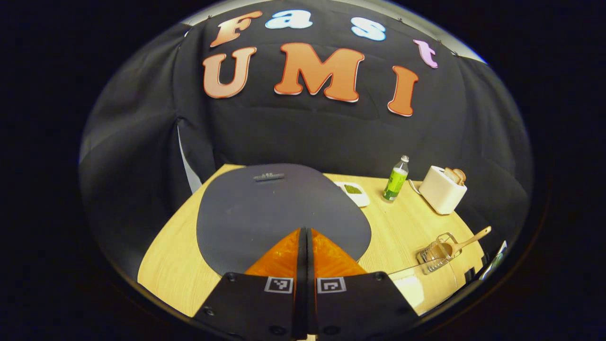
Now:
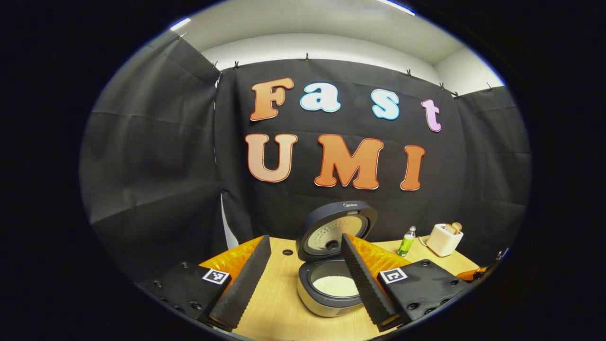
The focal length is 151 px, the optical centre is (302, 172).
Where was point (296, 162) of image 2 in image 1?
[254, 71]
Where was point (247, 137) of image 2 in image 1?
[204, 61]
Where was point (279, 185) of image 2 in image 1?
[235, 100]
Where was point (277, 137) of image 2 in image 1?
[235, 53]
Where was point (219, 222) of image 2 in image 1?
[178, 157]
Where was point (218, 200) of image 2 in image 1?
[174, 130]
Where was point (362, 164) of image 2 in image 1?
[336, 71]
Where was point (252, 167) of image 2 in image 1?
[207, 86]
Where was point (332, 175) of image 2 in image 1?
[297, 81]
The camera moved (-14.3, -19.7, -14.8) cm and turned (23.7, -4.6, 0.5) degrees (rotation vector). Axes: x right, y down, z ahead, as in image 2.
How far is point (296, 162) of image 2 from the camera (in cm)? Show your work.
In image 1: (254, 71)
Lens distortion: too large to triangulate
Estimated depth ≈ 85.0 cm
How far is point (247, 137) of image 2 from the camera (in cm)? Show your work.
In image 1: (204, 61)
Lens distortion: too large to triangulate
Estimated depth ≈ 89.1 cm
